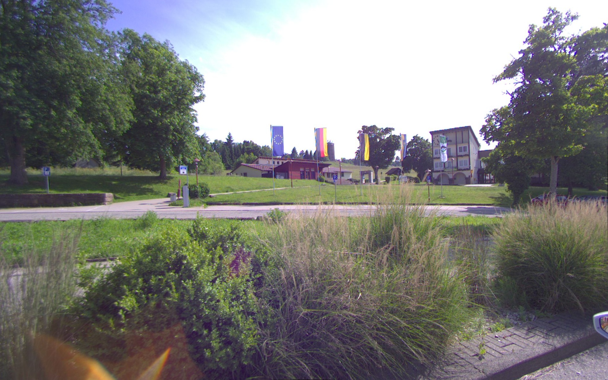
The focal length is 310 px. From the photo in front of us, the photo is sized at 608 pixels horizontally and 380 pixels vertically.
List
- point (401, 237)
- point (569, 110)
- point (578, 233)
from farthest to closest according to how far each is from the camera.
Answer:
point (569, 110)
point (578, 233)
point (401, 237)

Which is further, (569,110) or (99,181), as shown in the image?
(99,181)

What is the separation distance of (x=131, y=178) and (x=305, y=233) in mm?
35265

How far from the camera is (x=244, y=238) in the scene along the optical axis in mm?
7942

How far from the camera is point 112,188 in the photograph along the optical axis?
96.2 ft

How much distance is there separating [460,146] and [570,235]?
74.2 m

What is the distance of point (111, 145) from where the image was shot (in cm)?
3289

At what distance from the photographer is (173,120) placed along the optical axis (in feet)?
98.5

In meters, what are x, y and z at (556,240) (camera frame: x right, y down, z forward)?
(3.18, 0.58, 3.96)

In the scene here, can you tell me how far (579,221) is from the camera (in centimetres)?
428

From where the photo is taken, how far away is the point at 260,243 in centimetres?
793

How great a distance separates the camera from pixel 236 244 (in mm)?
7678

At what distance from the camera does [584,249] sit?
3.76 m

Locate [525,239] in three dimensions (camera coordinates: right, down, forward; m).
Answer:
(2.90, 0.60, 4.12)

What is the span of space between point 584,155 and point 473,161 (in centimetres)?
4355

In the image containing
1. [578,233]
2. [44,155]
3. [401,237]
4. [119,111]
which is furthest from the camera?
[44,155]

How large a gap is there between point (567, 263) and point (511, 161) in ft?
109

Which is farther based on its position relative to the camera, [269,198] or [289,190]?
[289,190]

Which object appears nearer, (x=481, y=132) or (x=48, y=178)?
(x=481, y=132)

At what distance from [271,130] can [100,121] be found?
15.1 metres

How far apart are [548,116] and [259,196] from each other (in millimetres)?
23250

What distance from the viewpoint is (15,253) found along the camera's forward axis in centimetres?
581

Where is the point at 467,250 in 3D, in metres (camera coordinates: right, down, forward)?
(2.09, 0.73, 4.05)
